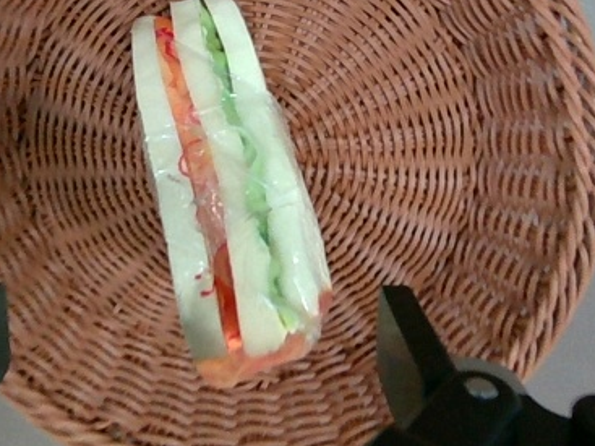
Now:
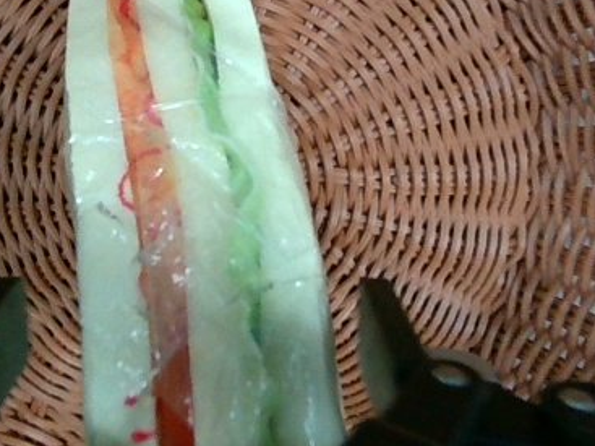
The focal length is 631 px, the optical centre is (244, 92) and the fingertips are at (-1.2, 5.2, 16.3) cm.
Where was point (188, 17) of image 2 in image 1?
[210, 51]
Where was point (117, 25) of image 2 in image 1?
[165, 62]
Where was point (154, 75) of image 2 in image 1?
[192, 92]
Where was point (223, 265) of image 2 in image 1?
[243, 200]
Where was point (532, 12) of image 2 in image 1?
[455, 11]
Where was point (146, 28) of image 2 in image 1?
[184, 61]
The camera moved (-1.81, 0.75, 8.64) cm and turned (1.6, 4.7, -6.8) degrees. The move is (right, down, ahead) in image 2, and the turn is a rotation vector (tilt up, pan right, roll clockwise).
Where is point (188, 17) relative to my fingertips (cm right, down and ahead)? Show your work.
Match in image 1: (210, 51)
Lens distortion: small
With the camera's turn undone = (210, 51) rotated by (-1.6, -4.7, 6.8) degrees = (162, 62)
Parallax in y = 62 - 17 = 45 px
Pixels from centre = 62 - 92 = -30 px
Depth = (focal length * move down - pixels from centre * move ahead) / parallax = (631 * 0.75 - (-30) * 8.64) / 45 = (473.25 - (-259.2)) / 45 = 732.45 / 45 = 16.3 cm
Right of the camera = (x - centre x) * depth / focal length = (188 - 244) * 16.3 / 631 = -1.4 cm
Down from the camera = (y - centre y) * depth / focal length = (17 - 92) * 16.3 / 631 = -1.9 cm
Offset = (right, down, depth) - fingertips = (-1.4, -1.9, 16.3) - (-1.2, 5.2, 16.3) = (-0.2, -7.1, 0.0) cm
Between the fingers? no
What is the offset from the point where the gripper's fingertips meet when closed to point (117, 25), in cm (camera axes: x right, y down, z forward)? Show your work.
Match in image 1: (165, 62)
Lens distortion: small
With the camera's turn undone = (165, 62) rotated by (-1.6, -4.7, 6.8) degrees = (115, 67)
Parallax in y = 67 - 25 = 42 px
Pixels from centre = 67 - 92 = -25 px
Depth = (focal length * move down - pixels from centre * move ahead) / parallax = (631 * 0.75 - (-25) * 8.64) / 42 = (473.25 - (-216)) / 42 = 689.25 / 42 = 16.4 cm
Right of the camera = (x - centre x) * depth / focal length = (117 - 244) * 16.4 / 631 = -3.3 cm
Down from the camera = (y - centre y) * depth / focal length = (25 - 92) * 16.4 / 631 = -1.7 cm
Offset = (right, down, depth) - fingertips = (-3.3, -1.7, 16.4) - (-1.2, 5.2, 16.3) = (-2.1, -6.9, 0.1) cm
Between the fingers? no
